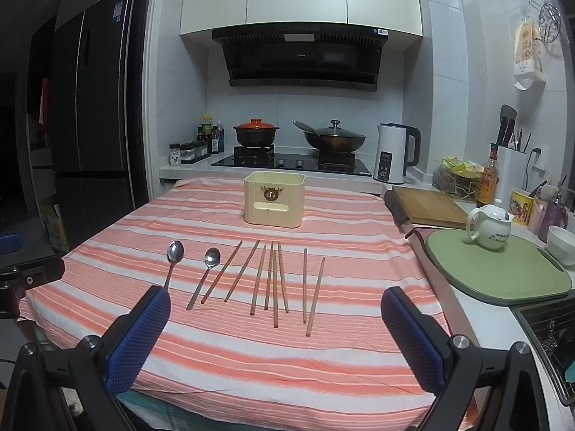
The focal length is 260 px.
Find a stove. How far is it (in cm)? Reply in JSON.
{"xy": [245, 157], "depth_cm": 130.2}
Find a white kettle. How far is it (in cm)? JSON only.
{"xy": [391, 162], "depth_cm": 93.8}
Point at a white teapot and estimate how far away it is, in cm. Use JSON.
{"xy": [490, 221], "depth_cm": 40.1}
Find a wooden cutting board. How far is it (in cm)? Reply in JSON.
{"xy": [430, 207], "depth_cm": 65.2}
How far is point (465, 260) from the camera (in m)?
0.39
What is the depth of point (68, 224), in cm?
141.7
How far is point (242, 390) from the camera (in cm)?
25.1
